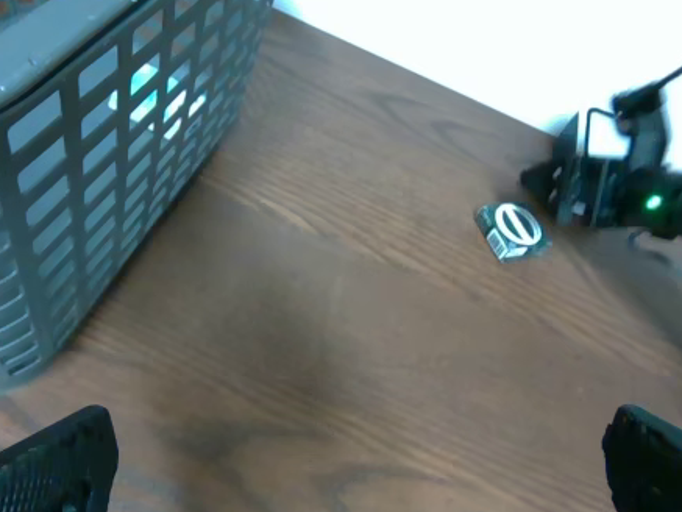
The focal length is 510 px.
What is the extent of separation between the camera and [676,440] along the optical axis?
0.240 feet

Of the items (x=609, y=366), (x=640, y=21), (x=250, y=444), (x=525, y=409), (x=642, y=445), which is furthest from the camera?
(x=640, y=21)

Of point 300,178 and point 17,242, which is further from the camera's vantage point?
point 300,178

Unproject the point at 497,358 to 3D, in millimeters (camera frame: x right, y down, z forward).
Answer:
(147, 96, 471)

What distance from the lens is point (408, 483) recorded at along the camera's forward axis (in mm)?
382

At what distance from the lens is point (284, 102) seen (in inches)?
23.28

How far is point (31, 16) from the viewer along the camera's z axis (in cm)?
16.1

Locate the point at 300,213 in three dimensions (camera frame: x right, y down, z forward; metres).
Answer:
(-0.039, -0.042, 0.501)

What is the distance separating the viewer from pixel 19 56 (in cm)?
15.1

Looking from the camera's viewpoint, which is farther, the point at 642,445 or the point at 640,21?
the point at 640,21

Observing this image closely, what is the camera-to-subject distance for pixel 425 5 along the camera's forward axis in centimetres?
64.4

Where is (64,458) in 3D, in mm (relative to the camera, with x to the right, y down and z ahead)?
(-45, 33, 84)

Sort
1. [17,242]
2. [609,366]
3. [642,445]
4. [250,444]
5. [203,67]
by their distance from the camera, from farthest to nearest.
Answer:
[609,366] → [250,444] → [203,67] → [17,242] → [642,445]

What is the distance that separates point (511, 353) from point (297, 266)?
0.220m

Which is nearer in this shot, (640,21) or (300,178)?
(300,178)

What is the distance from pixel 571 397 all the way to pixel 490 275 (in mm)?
142

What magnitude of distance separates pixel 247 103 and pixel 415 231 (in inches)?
9.31

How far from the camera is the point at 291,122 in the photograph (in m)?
0.573

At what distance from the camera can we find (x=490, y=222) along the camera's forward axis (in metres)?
0.544

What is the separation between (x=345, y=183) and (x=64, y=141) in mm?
352

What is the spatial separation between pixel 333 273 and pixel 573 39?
0.441m

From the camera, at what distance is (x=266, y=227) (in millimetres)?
481

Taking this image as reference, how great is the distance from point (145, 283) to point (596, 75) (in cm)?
60.0
